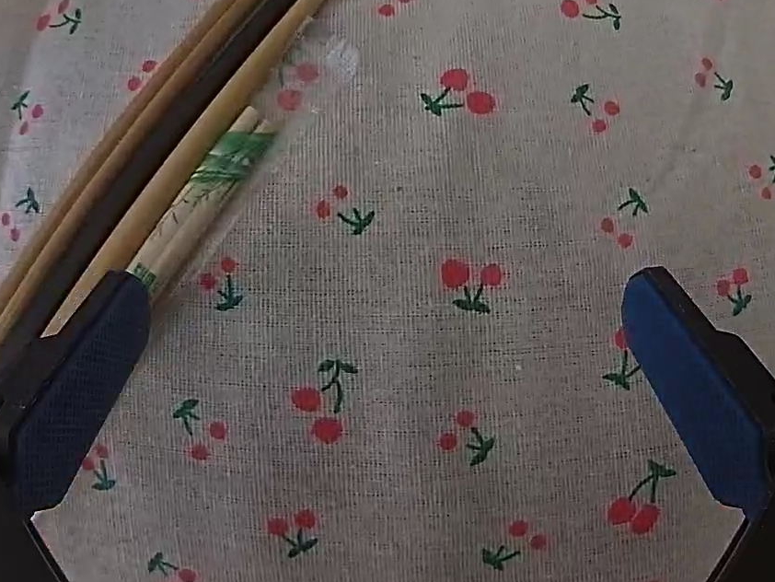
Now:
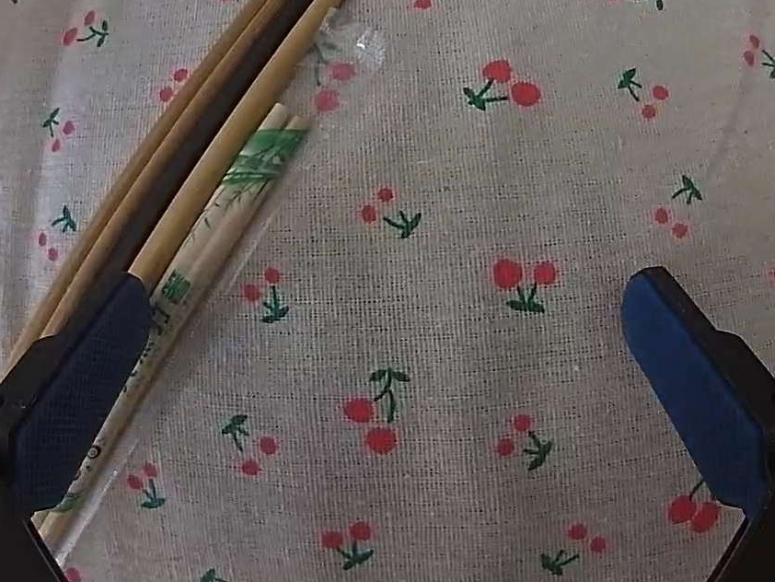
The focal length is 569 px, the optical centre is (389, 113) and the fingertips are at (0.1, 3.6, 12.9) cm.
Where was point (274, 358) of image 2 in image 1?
[226, 345]
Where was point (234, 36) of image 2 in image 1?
[203, 32]
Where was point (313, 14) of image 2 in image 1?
[289, 21]
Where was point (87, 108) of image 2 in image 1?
[57, 93]
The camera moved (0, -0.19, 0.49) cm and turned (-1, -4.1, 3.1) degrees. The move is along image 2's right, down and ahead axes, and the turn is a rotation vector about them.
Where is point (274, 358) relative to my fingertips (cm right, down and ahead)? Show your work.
Match in image 1: (226, 345)
Lens distortion: significant, but it mostly cancels in the depth
With the camera's turn undone = (226, 345) rotated by (1, 4.1, -3.1) degrees = (282, 337)
Disparity in y = 337 − 358 = -21 px
Pixels from centre = 337 − 113 = 224 px
Depth = (focal length × move down − pixels from centre × move ahead) / disparity = (569 × (-0.19) − 224 × 0.49) / (-21) = (-108.11 − 109.76) / (-21) = -217.87 / (-21) = 10.4 cm
Right of the camera ≈ -2.3 cm
Down from the camera ≈ 4.9 cm
Offset = (right, down, depth) − fingertips = (-2.3, 4.9, 10.4) − (0.1, 3.6, 12.9) = (-2.4, 1.3, -2.5) cm
Between the fingers? maybe
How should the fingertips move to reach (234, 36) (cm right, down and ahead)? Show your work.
Match in image 1: (203, 32)
Lens distortion: small
With the camera's turn undone = (203, 32) rotated by (1, 4.1, -3.1) degrees = (242, 33)
Disparity in x = 242 − 234 = 8 px, too small to triangulate
Depth ≈ 13.9 cm
Right of the camera = (x − centre x) × depth / focal length = (234 − 389) × 13.9 / 569 = -3.8 cm
Down from the camera = (y − centre y) × depth / focal length = (36 − 113) × 13.9 / 569 = -1.9 cm
Offset = (right, down, depth) − fingertips = (-3.8, -1.9, 13.9) − (0.1, 3.6, 12.9) = (-3.9, -5.5, 1.0) cm
Between the fingers? no
